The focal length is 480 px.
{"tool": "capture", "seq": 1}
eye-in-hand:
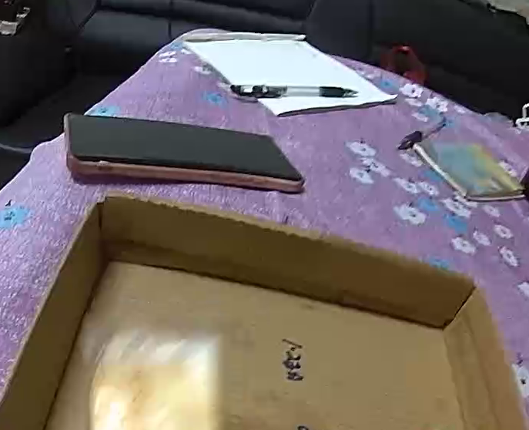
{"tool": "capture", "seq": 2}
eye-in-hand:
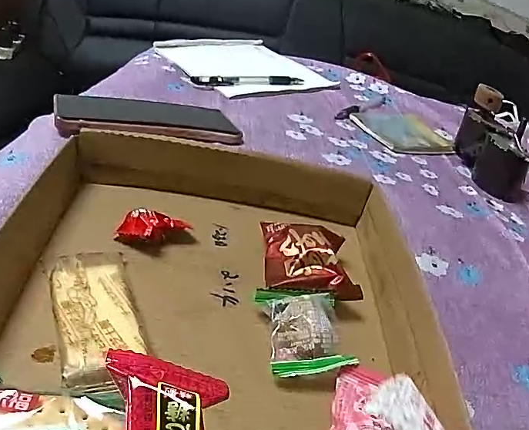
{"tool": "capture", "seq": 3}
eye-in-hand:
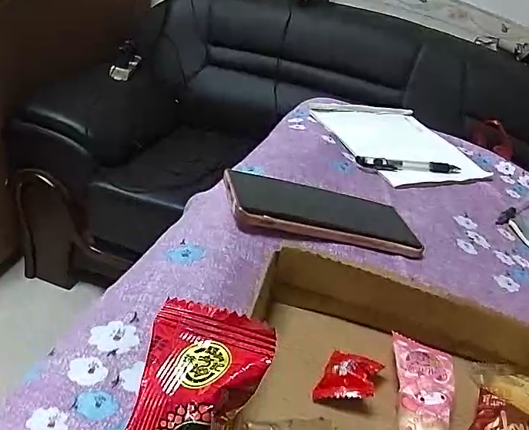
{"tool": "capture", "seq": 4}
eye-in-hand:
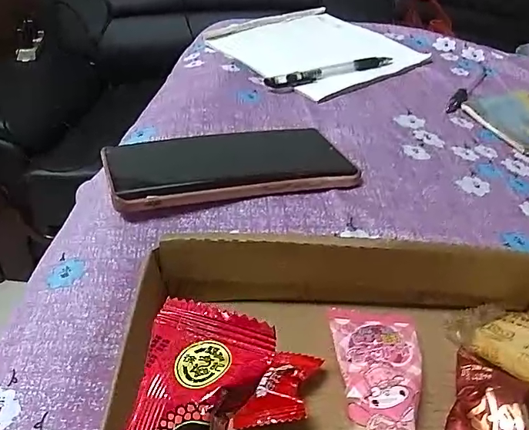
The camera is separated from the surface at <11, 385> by 179 millimetres.
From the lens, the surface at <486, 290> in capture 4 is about 220 millimetres away.
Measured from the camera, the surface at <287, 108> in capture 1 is 444 millimetres away.
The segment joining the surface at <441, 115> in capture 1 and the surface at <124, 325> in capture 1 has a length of 478 millimetres.
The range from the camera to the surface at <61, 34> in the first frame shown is 1299 millimetres.
